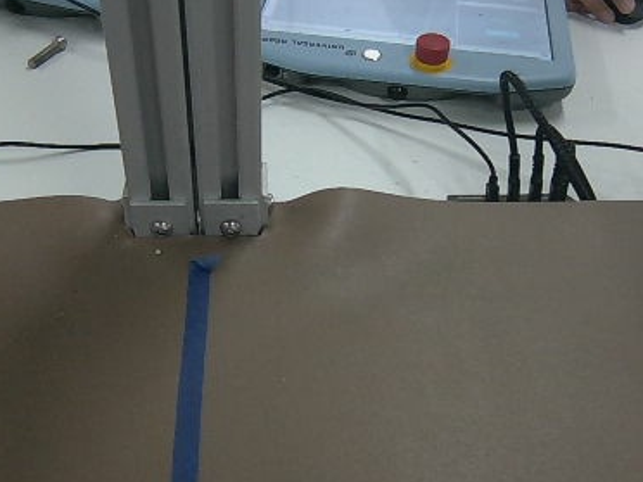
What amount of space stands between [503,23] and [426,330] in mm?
454

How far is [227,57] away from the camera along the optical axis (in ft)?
1.110

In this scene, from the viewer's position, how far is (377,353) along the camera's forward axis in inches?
14.16

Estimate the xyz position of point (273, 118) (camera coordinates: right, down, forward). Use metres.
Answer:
(-0.039, -0.101, 0.668)

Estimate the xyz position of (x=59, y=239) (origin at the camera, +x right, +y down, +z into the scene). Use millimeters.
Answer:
(-128, -1, 401)

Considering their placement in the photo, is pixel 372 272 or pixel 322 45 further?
pixel 322 45

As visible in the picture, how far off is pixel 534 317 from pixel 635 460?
0.271 ft

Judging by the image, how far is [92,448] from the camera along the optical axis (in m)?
0.320

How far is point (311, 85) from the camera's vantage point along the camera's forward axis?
2.296 ft

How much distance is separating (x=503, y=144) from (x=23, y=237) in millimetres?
399

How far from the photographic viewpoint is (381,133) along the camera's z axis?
25.93 inches

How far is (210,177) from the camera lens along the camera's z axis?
37.6 cm

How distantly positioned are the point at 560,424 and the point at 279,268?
5.89 inches

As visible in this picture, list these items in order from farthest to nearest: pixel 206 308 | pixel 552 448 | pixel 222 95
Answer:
pixel 206 308 > pixel 222 95 > pixel 552 448

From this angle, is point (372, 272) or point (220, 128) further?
point (372, 272)

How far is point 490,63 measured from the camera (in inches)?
26.77

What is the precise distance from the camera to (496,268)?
40.3 centimetres

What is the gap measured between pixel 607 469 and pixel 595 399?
3.4 centimetres

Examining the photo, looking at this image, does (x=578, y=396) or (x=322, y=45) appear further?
(x=322, y=45)

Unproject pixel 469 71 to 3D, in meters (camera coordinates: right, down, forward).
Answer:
(0.124, -0.142, 0.668)

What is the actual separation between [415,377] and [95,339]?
0.142 metres

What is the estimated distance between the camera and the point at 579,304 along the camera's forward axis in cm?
38.7

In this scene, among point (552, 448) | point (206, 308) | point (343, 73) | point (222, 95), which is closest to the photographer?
point (552, 448)
